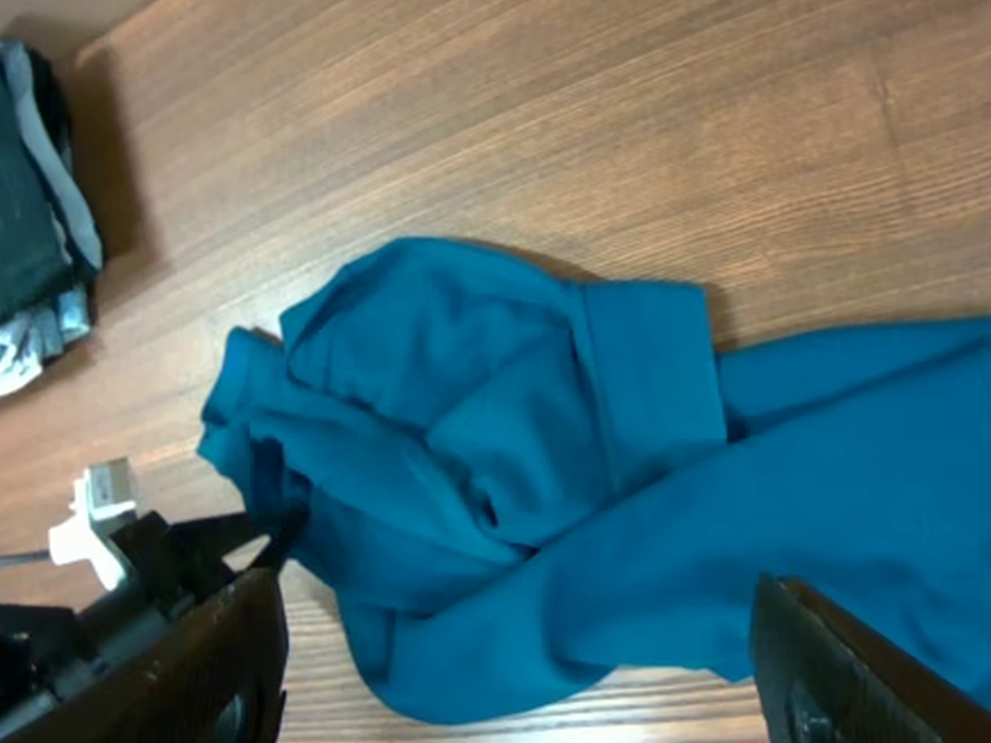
1. Compute the distance along the gripper's forward axis from the finger tips to the blue fabric at pixel (558, 473).
(A) 94.7 centimeters
(B) 28.7 centimeters
(C) 52.2 centimeters
(D) 15.8 centimeters
B
2. Is the blue fabric at pixel (558, 473) left or right of the gripper, and by how much?
Right 1.2 centimeters
